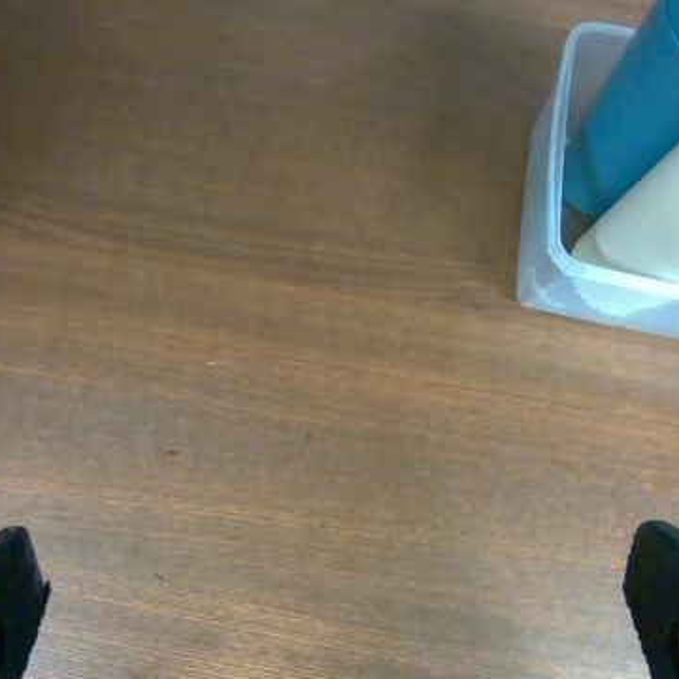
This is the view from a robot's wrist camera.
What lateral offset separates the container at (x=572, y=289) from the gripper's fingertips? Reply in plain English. Something like 0.148 m right.
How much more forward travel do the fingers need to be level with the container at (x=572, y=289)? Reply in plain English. Close to 0.296 m.
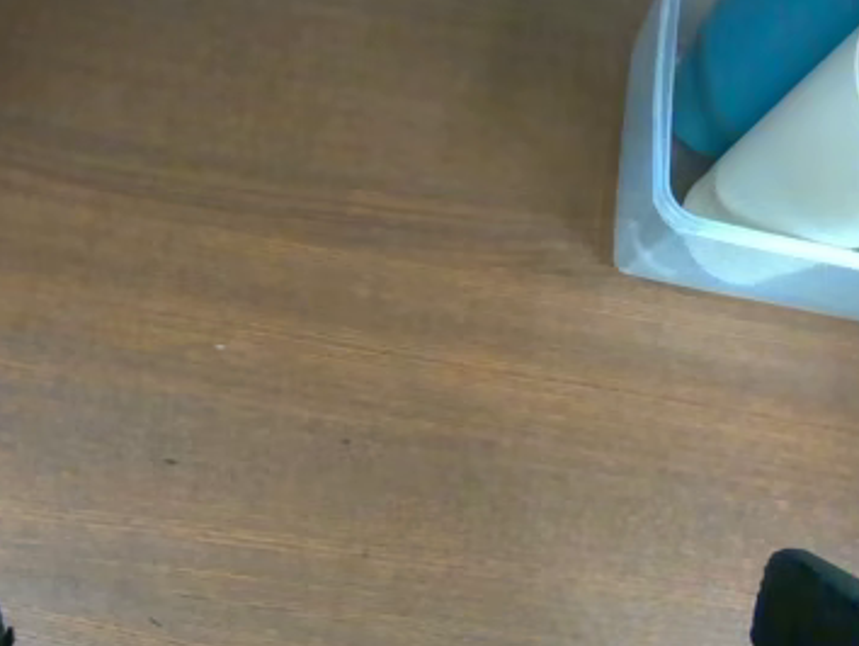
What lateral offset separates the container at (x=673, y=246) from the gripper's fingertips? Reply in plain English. Something like 0.142 m right.
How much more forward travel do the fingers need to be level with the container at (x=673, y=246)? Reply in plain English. Close to 0.297 m.
